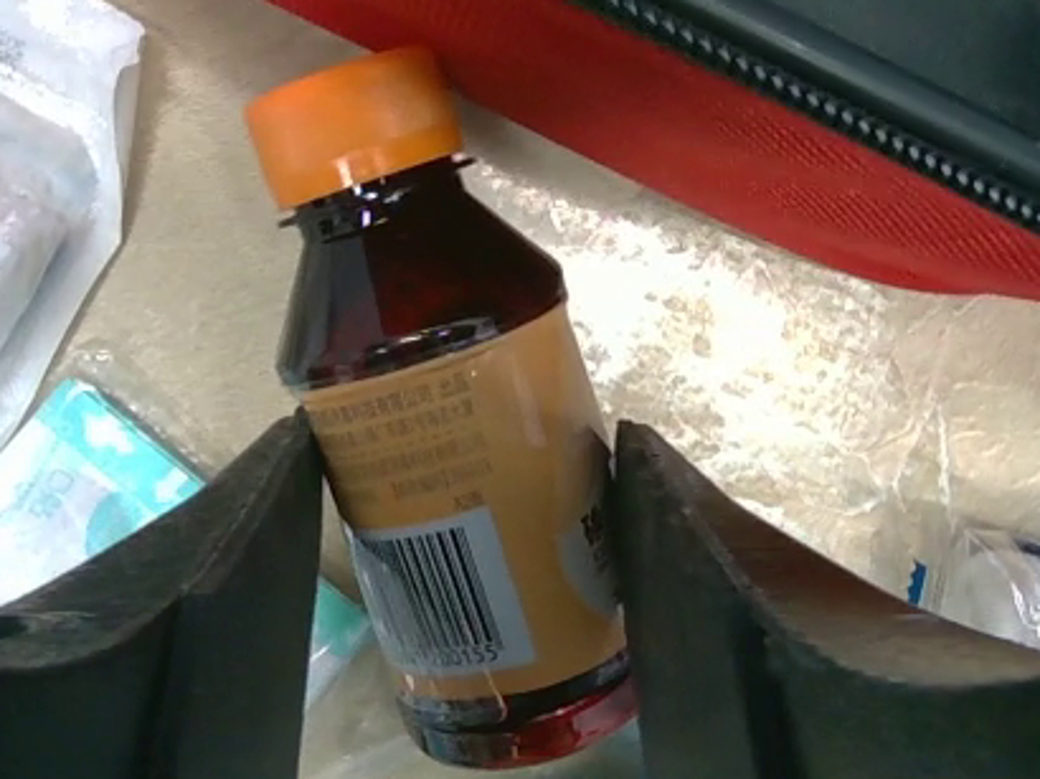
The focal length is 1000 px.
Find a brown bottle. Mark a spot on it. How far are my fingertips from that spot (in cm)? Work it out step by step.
Where the fingertips would meet: at (472, 445), depth ≈ 14.9 cm
Brown bottle: at (429, 361), depth ≈ 12.6 cm
Forward = object depth - fingertip depth = 12.6 - 14.9 = -2.3 cm
Right of the fingertips ≈ -0.5 cm
Down from the fingertips ≈ -1.3 cm
Distance = √(forward² + right² + down²) = √((-2.3)² + (-0.5)² + (-1.3)²) = 2.7 cm
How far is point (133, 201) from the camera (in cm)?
16.1
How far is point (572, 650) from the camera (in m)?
0.14
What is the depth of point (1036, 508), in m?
0.19
